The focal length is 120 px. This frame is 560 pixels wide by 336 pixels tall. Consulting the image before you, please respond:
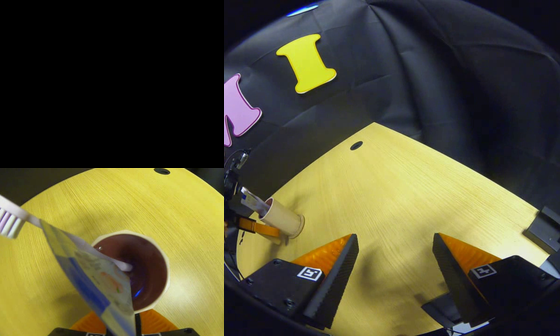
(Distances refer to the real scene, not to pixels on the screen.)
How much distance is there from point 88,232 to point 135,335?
7.98 inches

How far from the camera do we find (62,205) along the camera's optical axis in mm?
250

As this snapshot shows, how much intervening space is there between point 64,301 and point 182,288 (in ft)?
0.701

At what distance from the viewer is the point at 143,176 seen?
26.9cm

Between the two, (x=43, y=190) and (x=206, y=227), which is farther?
(x=43, y=190)

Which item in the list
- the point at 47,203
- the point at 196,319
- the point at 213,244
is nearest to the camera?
the point at 196,319

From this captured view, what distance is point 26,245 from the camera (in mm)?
226

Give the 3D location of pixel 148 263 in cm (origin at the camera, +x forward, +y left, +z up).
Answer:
(11.0, -3.5, -1.2)

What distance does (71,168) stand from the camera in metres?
0.239

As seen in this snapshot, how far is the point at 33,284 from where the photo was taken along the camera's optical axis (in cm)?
19.8

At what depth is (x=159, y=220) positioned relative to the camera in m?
0.220

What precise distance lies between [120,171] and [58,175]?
0.184m

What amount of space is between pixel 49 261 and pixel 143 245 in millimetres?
186

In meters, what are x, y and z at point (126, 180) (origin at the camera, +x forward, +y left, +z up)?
(0.264, -0.034, 0.217)

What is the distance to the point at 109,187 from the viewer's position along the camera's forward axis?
0.845 feet

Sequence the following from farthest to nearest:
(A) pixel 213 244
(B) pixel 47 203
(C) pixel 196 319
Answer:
(B) pixel 47 203 → (A) pixel 213 244 → (C) pixel 196 319

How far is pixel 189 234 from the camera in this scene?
0.206 m

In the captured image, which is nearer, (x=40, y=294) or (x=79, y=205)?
(x=40, y=294)

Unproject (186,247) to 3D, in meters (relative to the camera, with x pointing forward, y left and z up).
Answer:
(0.198, -0.142, 0.008)

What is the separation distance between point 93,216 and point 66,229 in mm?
62

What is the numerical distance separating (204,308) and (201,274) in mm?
82

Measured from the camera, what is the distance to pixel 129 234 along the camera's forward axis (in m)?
0.098

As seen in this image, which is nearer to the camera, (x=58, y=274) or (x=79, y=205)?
(x=58, y=274)
